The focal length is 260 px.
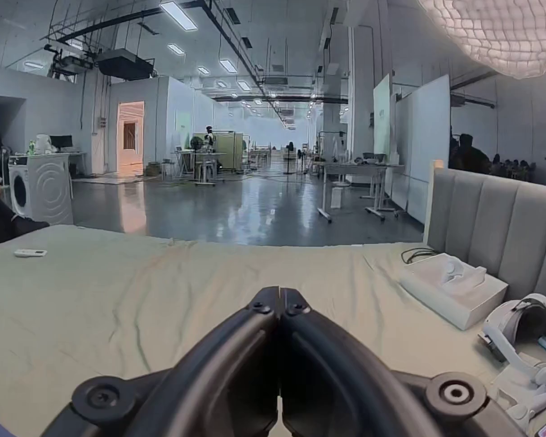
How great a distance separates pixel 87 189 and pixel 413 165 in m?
6.45

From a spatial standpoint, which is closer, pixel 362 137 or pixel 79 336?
pixel 79 336

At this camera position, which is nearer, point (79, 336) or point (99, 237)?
point (79, 336)

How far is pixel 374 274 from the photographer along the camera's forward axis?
2.728 feet

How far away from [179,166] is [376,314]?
6901 mm

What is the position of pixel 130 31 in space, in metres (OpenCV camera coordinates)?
(-4.140, -5.118, 5.151)

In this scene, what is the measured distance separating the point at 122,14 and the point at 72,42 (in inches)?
82.76

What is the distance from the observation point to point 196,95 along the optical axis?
278.56 inches

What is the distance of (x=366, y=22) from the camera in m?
4.84

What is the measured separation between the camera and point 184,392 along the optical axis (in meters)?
0.05

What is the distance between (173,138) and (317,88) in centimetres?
455.4

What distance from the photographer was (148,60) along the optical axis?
624.7 centimetres

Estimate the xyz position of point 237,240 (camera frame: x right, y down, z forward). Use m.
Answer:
(-0.367, 0.230, 2.644)

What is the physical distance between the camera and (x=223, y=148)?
22.333ft

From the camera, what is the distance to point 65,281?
0.64 metres

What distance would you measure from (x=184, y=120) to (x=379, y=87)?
5.67 meters

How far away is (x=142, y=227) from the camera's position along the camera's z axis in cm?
291.8

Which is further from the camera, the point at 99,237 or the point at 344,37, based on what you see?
the point at 344,37

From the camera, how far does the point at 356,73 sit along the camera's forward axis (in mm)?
5298

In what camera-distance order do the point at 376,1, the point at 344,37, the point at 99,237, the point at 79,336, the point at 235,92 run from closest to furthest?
the point at 79,336 < the point at 99,237 < the point at 376,1 < the point at 344,37 < the point at 235,92

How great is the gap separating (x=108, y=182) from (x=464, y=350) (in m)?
7.10

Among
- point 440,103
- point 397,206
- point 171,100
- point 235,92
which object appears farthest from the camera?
point 235,92

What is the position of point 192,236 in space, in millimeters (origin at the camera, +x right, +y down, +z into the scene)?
(-886, 208, 2734)
